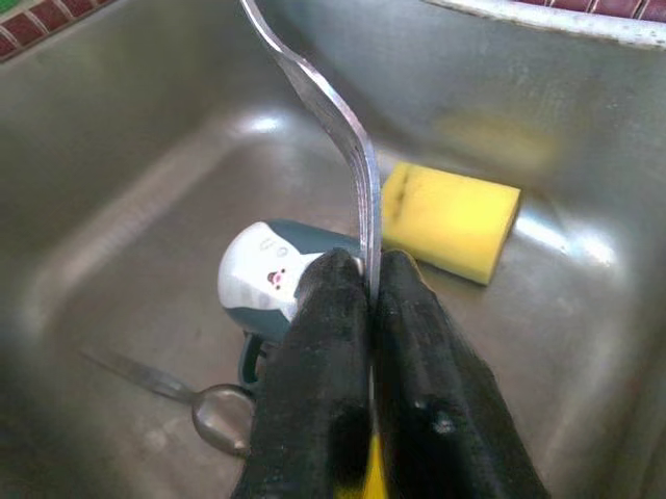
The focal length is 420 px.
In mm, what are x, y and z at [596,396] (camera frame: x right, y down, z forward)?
(131, 76, 208)

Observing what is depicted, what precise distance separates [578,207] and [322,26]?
0.191m

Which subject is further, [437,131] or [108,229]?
[108,229]

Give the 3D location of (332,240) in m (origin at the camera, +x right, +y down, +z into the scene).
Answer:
(0.000, -0.001, 0.244)

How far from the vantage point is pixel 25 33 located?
10.34 inches

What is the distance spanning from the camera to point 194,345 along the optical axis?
11.20 inches

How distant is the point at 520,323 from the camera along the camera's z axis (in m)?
0.251

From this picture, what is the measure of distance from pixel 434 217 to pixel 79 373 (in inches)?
10.37

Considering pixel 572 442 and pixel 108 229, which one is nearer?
pixel 572 442

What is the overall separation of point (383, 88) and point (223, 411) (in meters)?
0.223

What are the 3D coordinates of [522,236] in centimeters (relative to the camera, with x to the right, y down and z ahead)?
(12.1, -0.4, 26.9)

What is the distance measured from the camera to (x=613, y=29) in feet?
0.559

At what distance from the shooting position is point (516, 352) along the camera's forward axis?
244mm

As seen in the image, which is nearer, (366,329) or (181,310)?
(366,329)

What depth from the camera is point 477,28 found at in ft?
0.676

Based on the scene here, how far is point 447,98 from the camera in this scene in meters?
0.248

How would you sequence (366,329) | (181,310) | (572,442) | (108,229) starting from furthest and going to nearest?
(108,229), (181,310), (572,442), (366,329)

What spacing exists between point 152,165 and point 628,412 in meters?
0.359

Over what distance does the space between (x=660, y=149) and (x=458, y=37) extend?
107 mm

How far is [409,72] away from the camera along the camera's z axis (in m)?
0.252

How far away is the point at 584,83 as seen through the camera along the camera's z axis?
19.2 centimetres

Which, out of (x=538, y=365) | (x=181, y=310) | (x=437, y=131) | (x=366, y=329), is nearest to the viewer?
(x=366, y=329)

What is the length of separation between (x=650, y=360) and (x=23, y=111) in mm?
381
